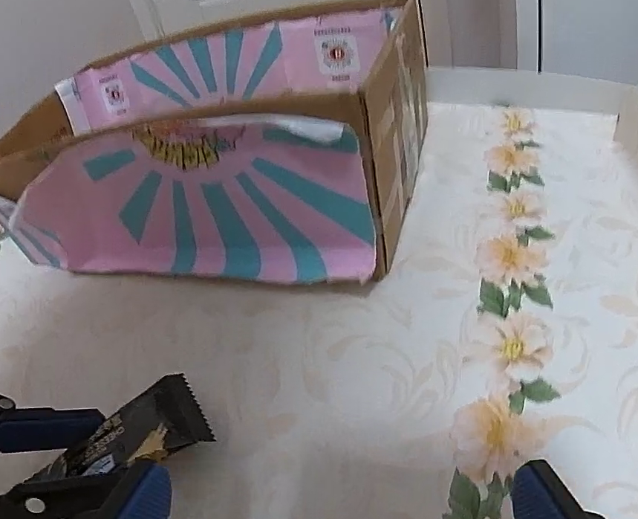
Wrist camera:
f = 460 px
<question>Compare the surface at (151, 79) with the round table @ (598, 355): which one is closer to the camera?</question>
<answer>Going with the round table @ (598, 355).</answer>
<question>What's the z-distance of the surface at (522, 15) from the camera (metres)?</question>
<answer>0.286 m.</answer>
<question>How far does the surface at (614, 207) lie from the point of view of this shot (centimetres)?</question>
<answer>It's about 22.5 cm away.</answer>
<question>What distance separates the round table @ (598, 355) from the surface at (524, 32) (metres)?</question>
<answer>Looks like 0.256 m.</answer>
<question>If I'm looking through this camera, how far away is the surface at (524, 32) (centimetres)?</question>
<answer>The camera is 29.5 cm from the surface at (524, 32).</answer>
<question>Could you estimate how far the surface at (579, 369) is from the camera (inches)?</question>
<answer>It's about 6.4 in away.</answer>
